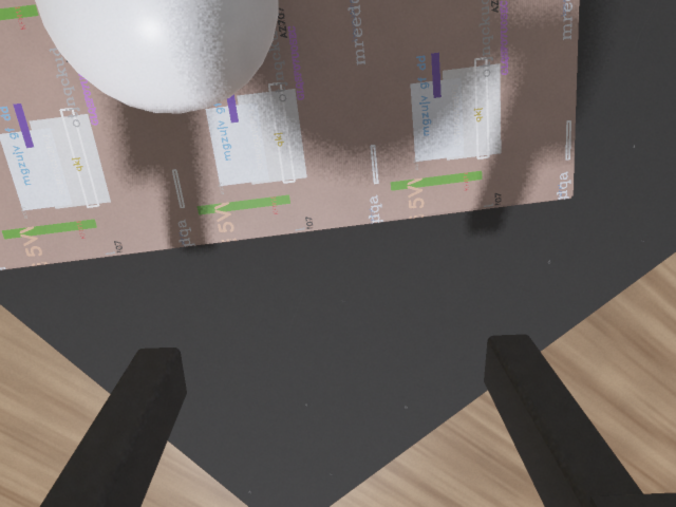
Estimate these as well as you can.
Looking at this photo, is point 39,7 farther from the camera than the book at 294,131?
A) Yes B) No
B
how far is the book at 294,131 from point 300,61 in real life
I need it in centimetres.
2.1 centimetres
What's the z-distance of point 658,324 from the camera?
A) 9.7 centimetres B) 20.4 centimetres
B
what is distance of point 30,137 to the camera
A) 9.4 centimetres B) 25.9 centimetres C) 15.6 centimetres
C
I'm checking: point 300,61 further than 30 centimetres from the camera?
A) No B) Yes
A
